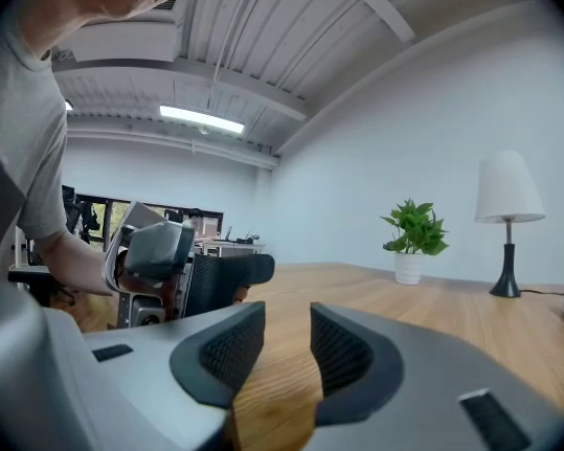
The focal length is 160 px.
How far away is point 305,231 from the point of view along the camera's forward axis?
2.106m

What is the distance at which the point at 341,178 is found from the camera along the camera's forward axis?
1595 millimetres

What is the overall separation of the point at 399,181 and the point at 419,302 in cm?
111.9

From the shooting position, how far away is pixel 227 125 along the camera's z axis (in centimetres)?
194.7

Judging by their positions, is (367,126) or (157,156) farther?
(157,156)

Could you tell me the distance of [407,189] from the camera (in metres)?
0.984

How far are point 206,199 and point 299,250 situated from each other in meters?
2.258

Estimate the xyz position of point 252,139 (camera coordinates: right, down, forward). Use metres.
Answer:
(-0.653, -1.906, 3.227)

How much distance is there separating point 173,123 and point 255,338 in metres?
3.691

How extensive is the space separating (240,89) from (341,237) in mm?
2208

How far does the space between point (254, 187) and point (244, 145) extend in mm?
975

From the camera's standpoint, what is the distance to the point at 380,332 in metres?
0.060

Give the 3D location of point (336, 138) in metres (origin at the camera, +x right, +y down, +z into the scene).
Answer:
(0.643, -1.032, 1.678)

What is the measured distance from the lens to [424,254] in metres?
0.405

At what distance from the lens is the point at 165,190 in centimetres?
274.0

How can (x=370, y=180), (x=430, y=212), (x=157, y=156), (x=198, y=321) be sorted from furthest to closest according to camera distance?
(x=157, y=156) → (x=370, y=180) → (x=430, y=212) → (x=198, y=321)

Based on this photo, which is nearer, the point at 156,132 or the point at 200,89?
the point at 200,89

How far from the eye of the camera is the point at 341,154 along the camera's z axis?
63.00 inches

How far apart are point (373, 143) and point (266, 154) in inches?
92.04

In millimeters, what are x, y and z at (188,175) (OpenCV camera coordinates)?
(-1934, -1043, 2930)

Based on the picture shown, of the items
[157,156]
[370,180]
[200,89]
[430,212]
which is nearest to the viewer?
[430,212]

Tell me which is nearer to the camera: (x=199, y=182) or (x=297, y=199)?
(x=297, y=199)

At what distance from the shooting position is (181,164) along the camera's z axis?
284.3 cm
